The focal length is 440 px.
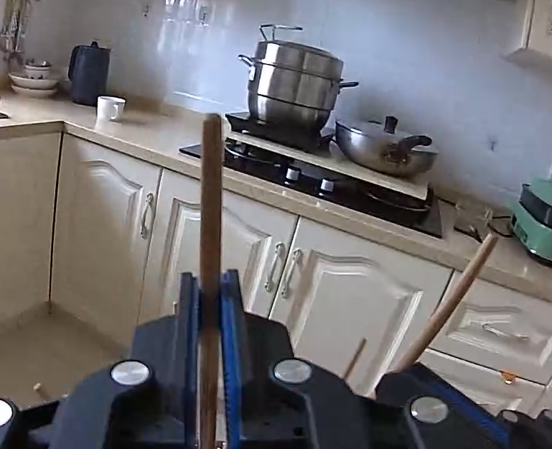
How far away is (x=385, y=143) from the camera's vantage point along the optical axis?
1.12m

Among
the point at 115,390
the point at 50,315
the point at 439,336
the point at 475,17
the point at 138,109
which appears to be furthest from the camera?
the point at 138,109

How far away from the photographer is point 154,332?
0.10m

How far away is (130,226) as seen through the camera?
1.28m

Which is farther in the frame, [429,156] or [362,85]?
[362,85]

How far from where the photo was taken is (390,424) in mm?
82

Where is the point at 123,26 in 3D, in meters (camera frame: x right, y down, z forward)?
(-0.670, -0.886, 1.753)

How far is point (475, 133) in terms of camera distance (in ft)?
4.62

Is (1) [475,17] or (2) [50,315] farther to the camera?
(2) [50,315]

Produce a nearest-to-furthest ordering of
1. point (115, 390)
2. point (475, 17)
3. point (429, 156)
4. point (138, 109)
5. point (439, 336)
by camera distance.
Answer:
1. point (115, 390)
2. point (439, 336)
3. point (429, 156)
4. point (475, 17)
5. point (138, 109)

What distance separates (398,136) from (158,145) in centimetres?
68.2

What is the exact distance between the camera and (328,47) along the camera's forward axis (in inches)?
59.29

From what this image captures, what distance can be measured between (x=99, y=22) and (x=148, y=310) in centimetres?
134.9

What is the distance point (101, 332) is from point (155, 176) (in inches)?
25.45

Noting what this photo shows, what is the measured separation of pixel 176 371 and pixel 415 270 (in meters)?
1.01

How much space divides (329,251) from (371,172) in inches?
10.09

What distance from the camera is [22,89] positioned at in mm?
1494

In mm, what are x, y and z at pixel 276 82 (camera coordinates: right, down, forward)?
(6, -405, 1231)

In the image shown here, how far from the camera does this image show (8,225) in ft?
3.91

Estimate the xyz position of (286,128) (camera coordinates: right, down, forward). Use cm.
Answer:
(3.2, -27.7, 127.3)

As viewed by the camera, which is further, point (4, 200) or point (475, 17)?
point (475, 17)

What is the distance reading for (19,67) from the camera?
4.933 ft

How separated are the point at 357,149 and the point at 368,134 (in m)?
0.05
